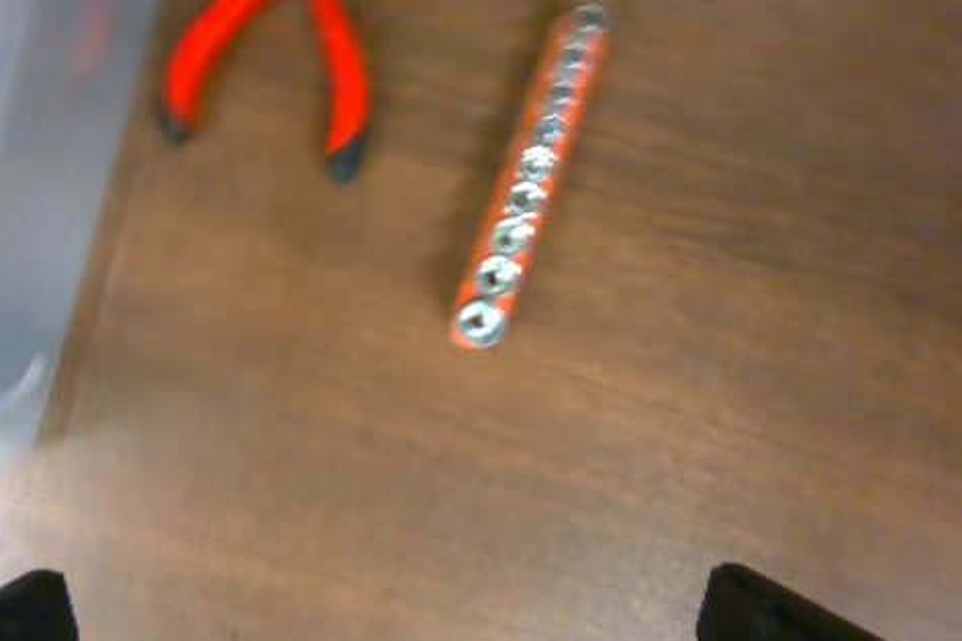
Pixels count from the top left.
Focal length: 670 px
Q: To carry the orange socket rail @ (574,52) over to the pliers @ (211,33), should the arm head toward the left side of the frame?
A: yes
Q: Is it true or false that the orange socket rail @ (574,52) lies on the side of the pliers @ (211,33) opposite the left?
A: true
